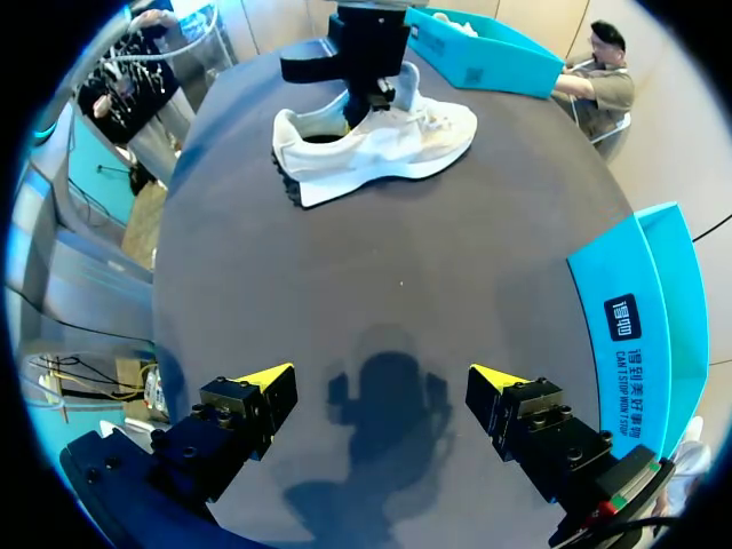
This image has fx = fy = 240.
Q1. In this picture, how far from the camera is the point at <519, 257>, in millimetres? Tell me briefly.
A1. Its depth is about 274 millimetres.

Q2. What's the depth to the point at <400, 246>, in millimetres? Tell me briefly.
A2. It's about 280 millimetres away.

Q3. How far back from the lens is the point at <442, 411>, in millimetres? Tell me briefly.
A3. The depth is 231 millimetres.

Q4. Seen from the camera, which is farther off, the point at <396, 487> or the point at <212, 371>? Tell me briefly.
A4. Probably the point at <212, 371>.

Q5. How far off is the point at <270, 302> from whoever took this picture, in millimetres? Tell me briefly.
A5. Depth: 264 millimetres.

